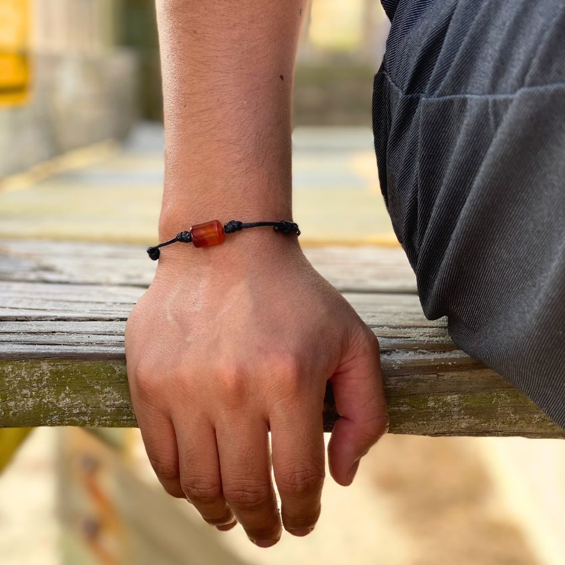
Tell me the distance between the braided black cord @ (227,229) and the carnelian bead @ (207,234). Approx. 9 millimetres.
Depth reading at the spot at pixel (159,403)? Approx. 457 millimetres.
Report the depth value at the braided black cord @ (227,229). Approx. 478 millimetres.
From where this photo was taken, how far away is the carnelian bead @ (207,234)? Approx. 477 millimetres.
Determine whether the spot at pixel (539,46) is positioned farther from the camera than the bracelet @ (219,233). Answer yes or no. No.
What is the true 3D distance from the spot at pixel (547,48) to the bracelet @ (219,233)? Approx. 161 millimetres.
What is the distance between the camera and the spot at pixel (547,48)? Approx. 412 millimetres.
